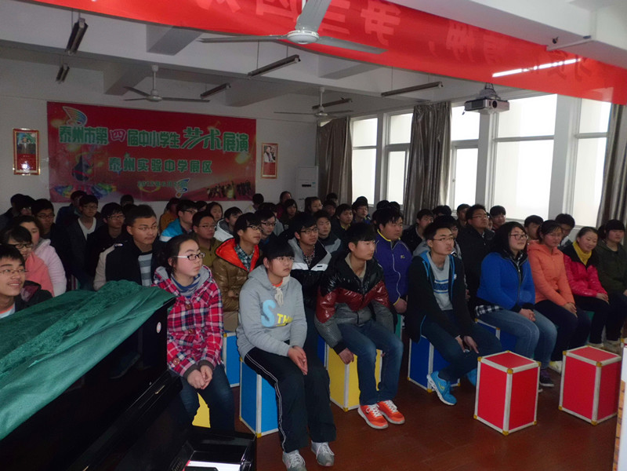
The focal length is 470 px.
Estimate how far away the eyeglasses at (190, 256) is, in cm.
283.8
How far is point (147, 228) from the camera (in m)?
3.039
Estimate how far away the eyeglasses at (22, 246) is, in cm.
328.7
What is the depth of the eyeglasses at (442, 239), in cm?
375.9
